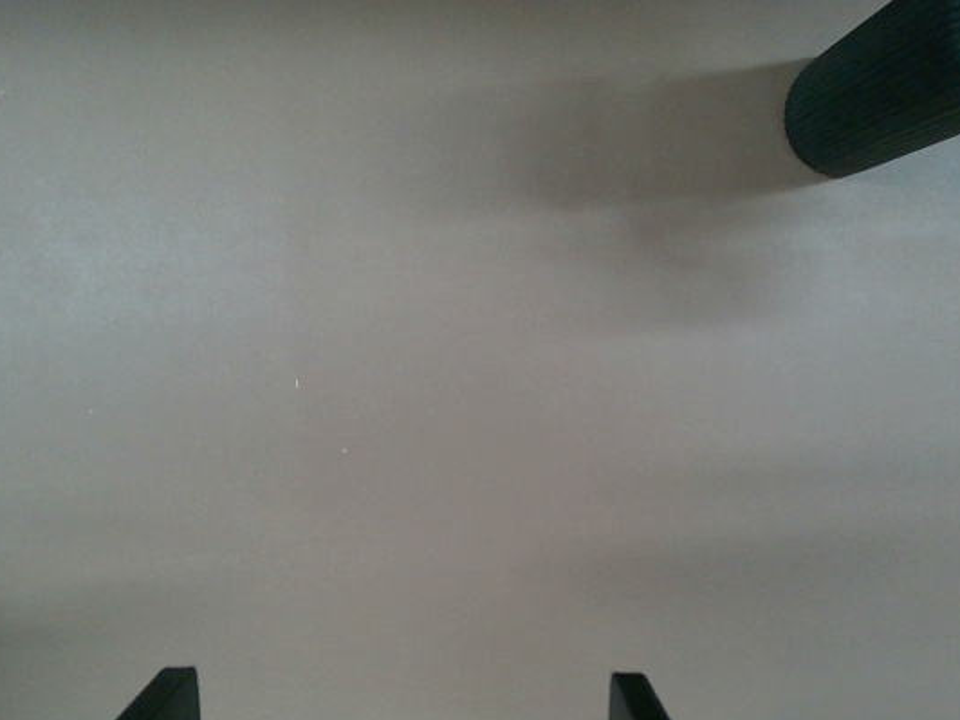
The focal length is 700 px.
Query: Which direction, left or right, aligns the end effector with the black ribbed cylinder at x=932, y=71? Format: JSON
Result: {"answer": "right"}
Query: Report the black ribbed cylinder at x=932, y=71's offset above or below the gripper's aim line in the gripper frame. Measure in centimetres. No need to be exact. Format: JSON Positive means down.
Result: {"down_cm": -23}
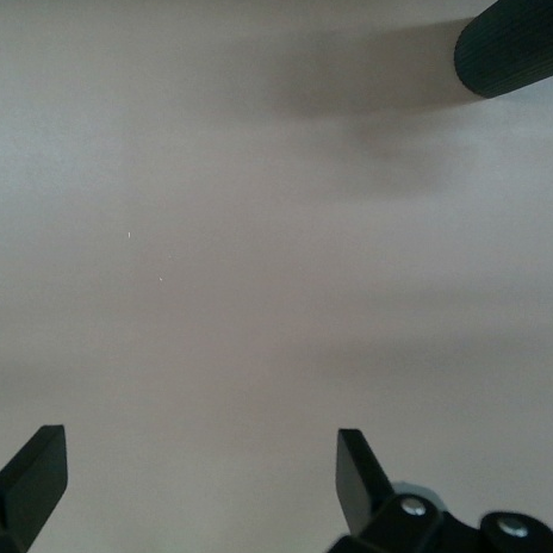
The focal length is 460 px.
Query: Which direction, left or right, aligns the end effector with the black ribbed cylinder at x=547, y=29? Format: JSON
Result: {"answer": "right"}
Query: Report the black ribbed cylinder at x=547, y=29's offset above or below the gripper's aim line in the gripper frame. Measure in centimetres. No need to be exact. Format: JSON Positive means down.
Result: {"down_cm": -24}
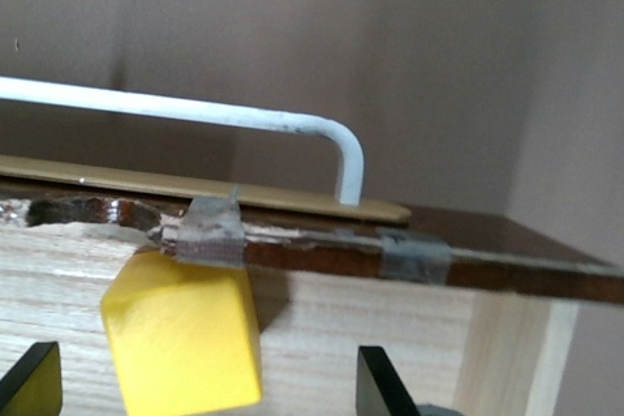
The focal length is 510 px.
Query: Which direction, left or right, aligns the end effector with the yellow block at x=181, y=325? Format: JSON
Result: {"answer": "left"}
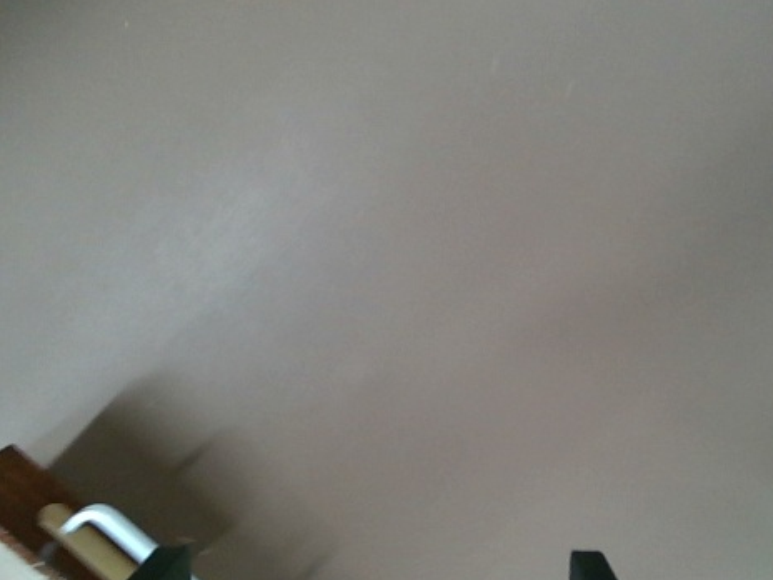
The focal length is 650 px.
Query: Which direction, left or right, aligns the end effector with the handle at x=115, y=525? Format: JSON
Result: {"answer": "left"}
